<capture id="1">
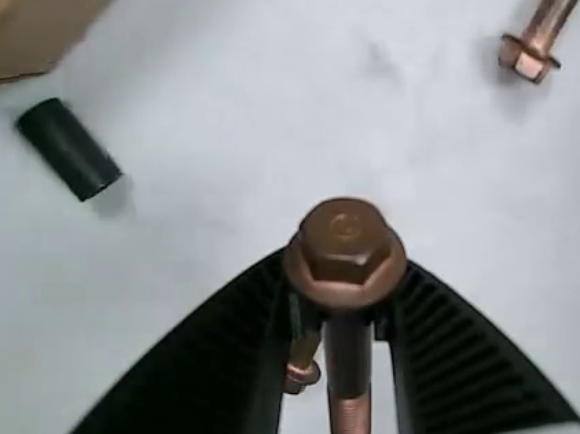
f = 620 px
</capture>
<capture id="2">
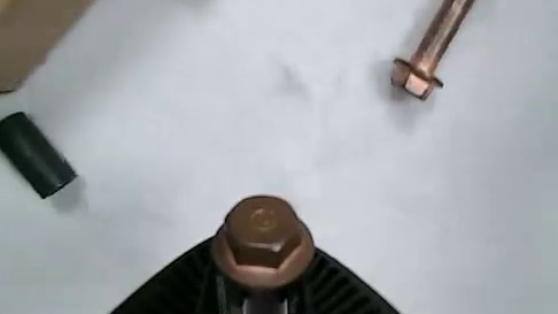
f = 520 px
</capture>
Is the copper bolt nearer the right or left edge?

Right.

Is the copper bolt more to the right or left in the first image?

Right.

